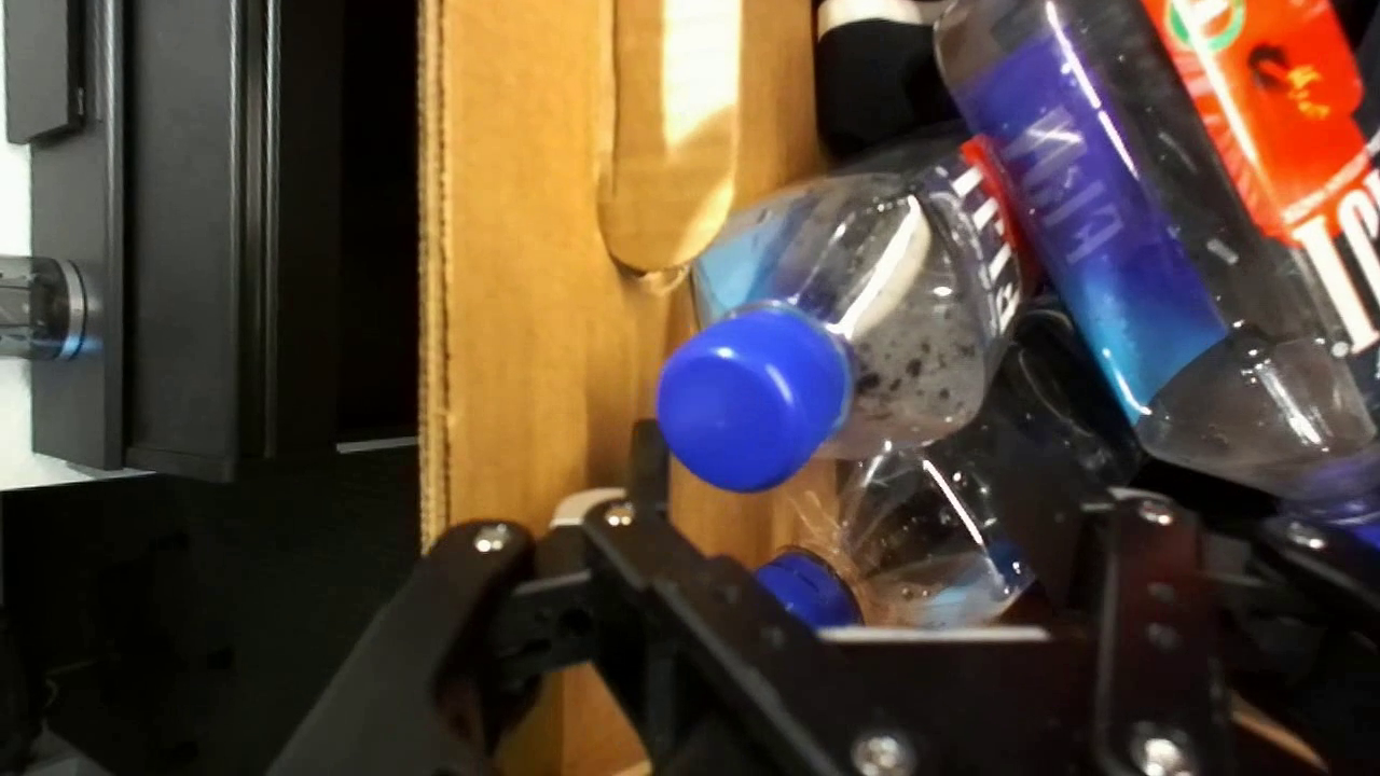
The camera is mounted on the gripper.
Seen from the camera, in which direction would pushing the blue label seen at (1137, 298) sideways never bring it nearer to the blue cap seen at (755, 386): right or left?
right
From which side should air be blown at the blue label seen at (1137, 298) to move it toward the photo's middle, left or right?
right
